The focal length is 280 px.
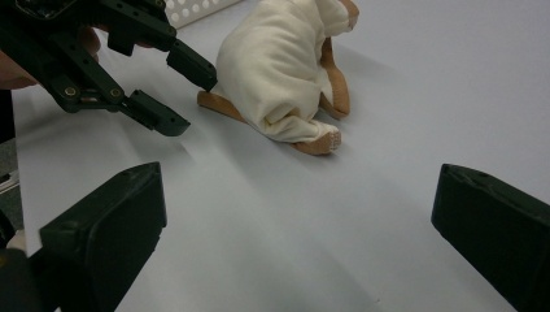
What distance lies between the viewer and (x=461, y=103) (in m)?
0.197

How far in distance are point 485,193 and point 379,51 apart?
211 millimetres

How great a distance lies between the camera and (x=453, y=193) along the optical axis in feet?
0.272

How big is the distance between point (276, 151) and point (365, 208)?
2.72 inches

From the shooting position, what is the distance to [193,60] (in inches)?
8.57

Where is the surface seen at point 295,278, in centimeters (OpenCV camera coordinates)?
(1.0, 6.0, 13.8)

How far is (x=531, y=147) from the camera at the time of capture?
0.546 ft

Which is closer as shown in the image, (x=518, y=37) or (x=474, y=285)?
(x=474, y=285)

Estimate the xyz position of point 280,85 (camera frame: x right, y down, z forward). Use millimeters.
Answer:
(4, -39, 158)

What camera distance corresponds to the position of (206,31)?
328 mm

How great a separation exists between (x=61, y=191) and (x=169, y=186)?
0.082 metres

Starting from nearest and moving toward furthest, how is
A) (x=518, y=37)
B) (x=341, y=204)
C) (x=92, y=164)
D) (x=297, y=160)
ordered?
(x=341, y=204) < (x=297, y=160) < (x=92, y=164) < (x=518, y=37)

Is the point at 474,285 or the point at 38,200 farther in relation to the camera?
the point at 38,200

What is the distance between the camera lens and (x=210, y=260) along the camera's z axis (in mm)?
150

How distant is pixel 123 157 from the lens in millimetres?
211

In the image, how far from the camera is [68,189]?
198mm

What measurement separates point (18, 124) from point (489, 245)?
13.95 inches

